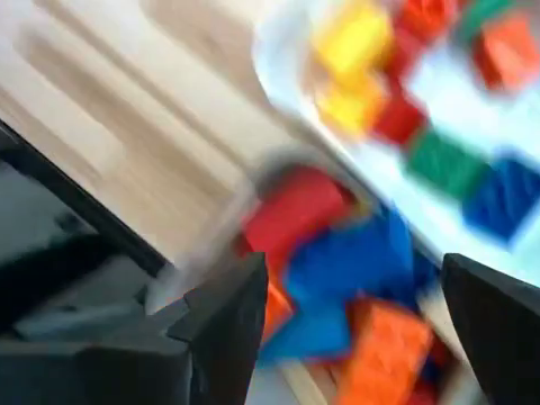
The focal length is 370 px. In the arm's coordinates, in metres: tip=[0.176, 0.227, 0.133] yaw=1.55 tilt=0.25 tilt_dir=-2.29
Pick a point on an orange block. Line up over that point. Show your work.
Orange block: pixel (506, 51)
Going straight down, the gripper lands at: (378, 209)
Gap right in the picture ~ 0.064 m
Gap up in the picture ~ 0.082 m
Picture right, in the arm's axes = (cos(yaw), sin(yaw)) = (cos(1.55), sin(1.55)) = (0.021, 1.000)
Picture up, in the arm's axes = (-sin(yaw), cos(yaw)) = (-1.000, 0.021)
Move = gap right * picture right + gap up * picture up = 0.064 * (0.021, 1.000) + 0.082 * (-1.000, 0.021) = (-0.081, 0.066) m
Goal = tip + move = (0.176, 0.227) + (-0.081, 0.066) = (0.095, 0.293) m
Distance to move = sqrt((-0.081)**2 + 0.066**2) = 0.104 m
Lined up before moving (within 0.02 m)? 0.104 >= 0.02, so no
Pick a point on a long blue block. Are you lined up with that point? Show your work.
Long blue block: pixel (357, 258)
Going straight down, the gripper lands at: (378, 209)
Gap right in the picture ~ -0.009 m
Gap up in the picture ~ -0.021 m
Picture right, in the arm's axes = (cos(yaw), sin(yaw)) = (cos(1.55), sin(1.55)) = (0.021, 1.000)
Picture up, in the arm's axes = (-sin(yaw), cos(yaw)) = (-1.000, 0.021)
Move = gap right * picture right + gap up * picture up = -0.009 * (0.021, 1.000) + (-0.021) * (-1.000, 0.021) = (0.021, -0.009) m
Goal = tip + move = (0.176, 0.227) + (0.021, -0.009) = (0.197, 0.218) m
Distance to move = sqrt(0.021**2 + (-0.009)**2) = 0.023 m
Lined up (within 0.02 m)? 0.023 >= 0.02, so no
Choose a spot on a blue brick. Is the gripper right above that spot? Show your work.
Blue brick: pixel (514, 186)
Going straight down, the gripper lands at: (378, 209)
Gap right in the picture ~ 0.077 m
Gap up in the picture ~ 0.009 m
Picture right, in the arm's axes = (cos(yaw), sin(yaw)) = (cos(1.55), sin(1.55)) = (0.021, 1.000)
Picture up, in the arm's axes = (-sin(yaw), cos(yaw)) = (-1.000, 0.021)
Move = gap right * picture right + gap up * picture up = 0.077 * (0.021, 1.000) + 0.009 * (-1.000, 0.021) = (-0.007, 0.077) m
Goal = tip + move = (0.176, 0.227) + (-0.007, 0.077) = (0.169, 0.304) m
Distance to move = sqrt((-0.007)**2 + 0.077**2) = 0.077 m
Lined up (within 0.02 m)? 0.077 >= 0.02, so no
